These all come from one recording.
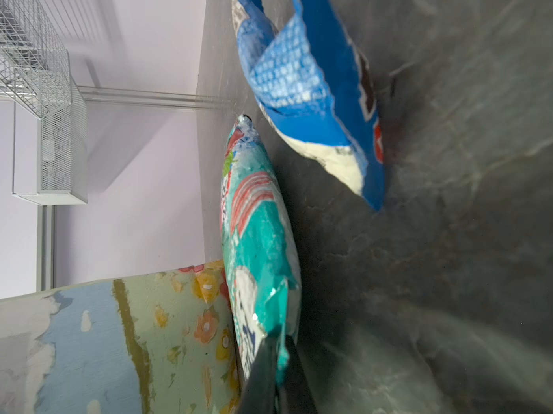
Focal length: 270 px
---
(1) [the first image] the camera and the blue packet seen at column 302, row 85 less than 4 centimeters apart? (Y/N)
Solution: N.
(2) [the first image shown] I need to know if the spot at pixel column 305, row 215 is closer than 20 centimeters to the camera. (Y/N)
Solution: Y.
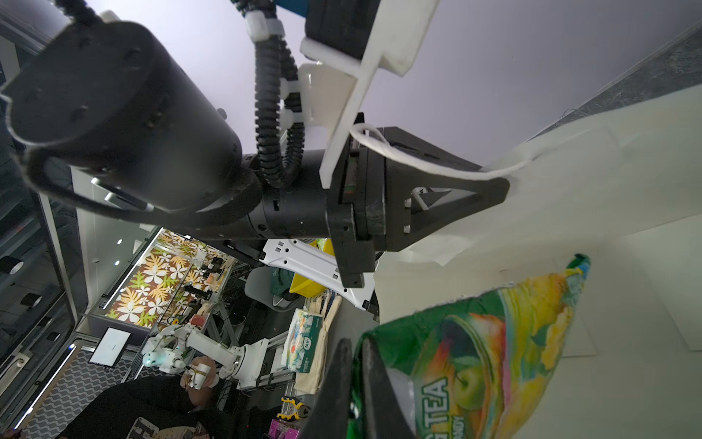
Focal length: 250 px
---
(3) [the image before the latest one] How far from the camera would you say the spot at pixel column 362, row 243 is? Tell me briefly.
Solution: Approximately 10.1 centimeters.
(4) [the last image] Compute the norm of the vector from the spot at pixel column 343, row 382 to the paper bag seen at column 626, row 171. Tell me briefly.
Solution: Somewhere around 18.1 centimeters.
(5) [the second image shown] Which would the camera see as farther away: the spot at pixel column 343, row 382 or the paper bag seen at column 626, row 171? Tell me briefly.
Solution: The paper bag seen at column 626, row 171 sits farther back.
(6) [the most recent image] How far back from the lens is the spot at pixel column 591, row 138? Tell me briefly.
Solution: Maybe 12.5 centimeters.
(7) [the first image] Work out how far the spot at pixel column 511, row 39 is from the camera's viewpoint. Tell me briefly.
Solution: The spot at pixel column 511, row 39 sits about 5.3 centimeters away.
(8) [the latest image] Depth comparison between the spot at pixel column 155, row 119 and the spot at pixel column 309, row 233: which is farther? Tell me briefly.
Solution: The farther one is the spot at pixel column 309, row 233.
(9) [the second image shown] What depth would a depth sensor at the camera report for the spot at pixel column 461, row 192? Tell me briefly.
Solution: About 15.3 centimeters from the camera.
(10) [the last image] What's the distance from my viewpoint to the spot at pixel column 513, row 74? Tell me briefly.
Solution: 43.4 centimeters from the camera.
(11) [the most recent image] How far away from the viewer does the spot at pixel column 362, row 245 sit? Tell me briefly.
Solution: I'd estimate 13.4 centimeters.
